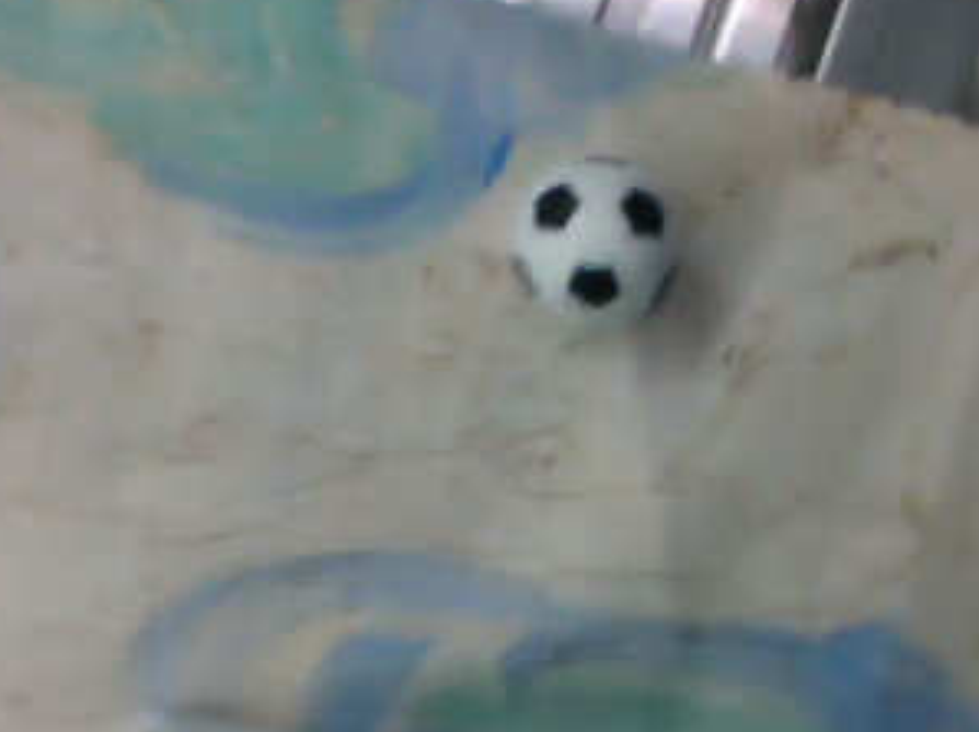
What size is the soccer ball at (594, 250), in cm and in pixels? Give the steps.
Real span ≈ 3.3 cm
Opposite edges: (594, 159), (594, 326)
Span in the image = 326 - 159 = 167 px
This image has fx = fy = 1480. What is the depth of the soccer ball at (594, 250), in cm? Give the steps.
Depth = focal length * real span / span in the image = 1480 * 3.3 / 167 = 29.2 cm
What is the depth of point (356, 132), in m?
0.317
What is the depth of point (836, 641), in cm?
33.1
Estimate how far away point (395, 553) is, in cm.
32.7
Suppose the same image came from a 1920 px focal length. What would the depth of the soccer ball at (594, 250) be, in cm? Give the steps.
Depth = focal length * real span / span in the image = 1920 * 3.3 / 167 = 37.9 cm
